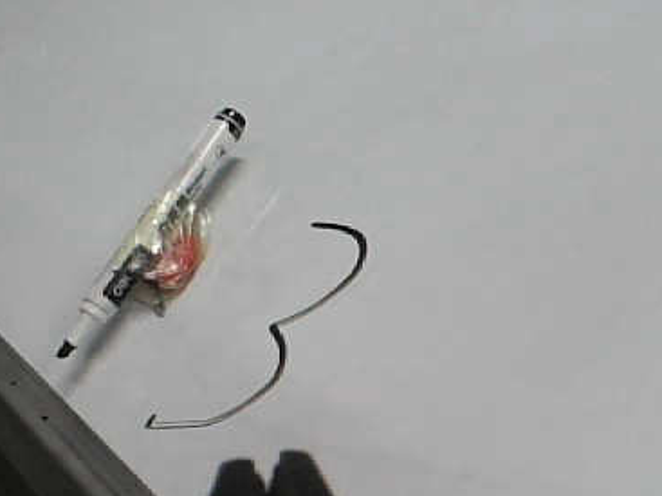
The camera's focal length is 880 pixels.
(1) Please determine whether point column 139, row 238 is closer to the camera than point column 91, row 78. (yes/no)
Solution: yes
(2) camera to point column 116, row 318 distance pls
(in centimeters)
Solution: 39.1 centimetres
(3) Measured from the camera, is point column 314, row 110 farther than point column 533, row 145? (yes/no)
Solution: yes
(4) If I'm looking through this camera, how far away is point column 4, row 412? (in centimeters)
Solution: 38.1 centimetres
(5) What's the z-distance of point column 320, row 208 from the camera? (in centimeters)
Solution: 38.1 centimetres
